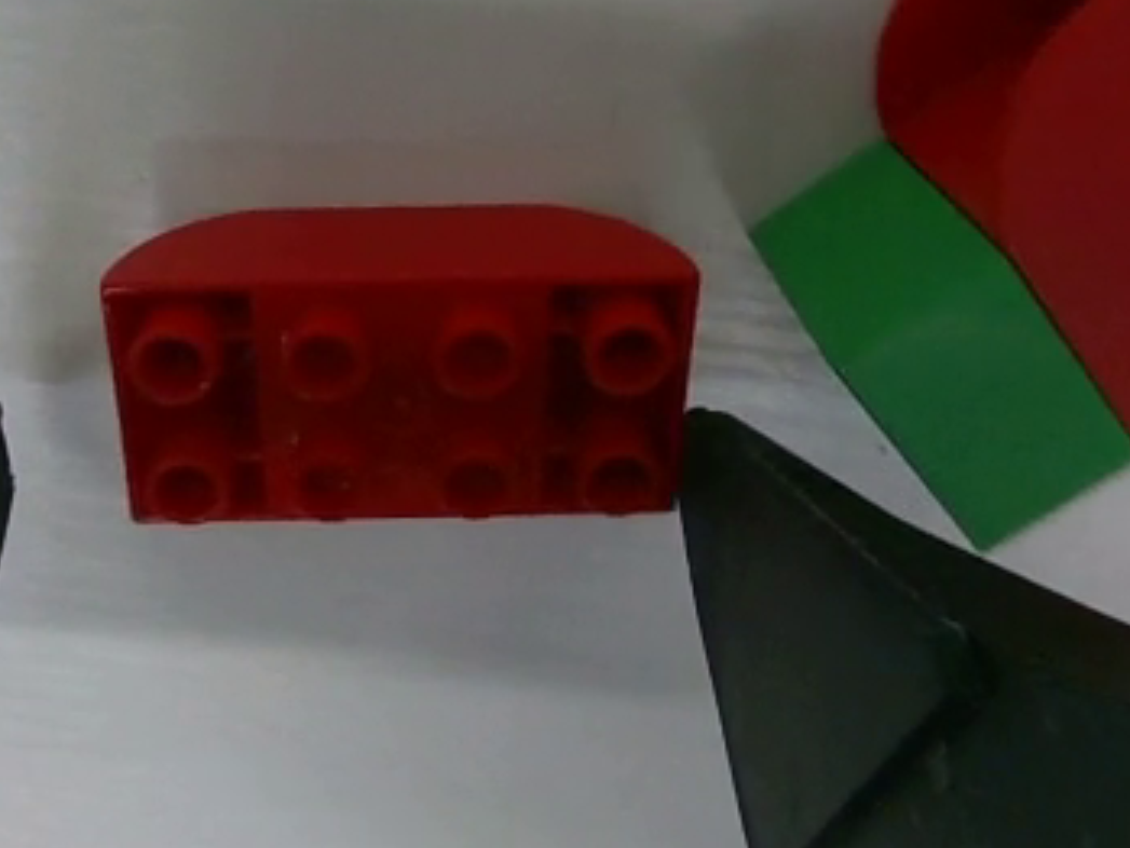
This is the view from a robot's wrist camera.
Q: Which is shorter in length in real life, the green brick at 917,309 or the red lego at 477,357?
A: the green brick
Q: What horizontal direction, left or right, takes the green brick at 917,309 to the red lego at 477,357 in this picture?
A: left
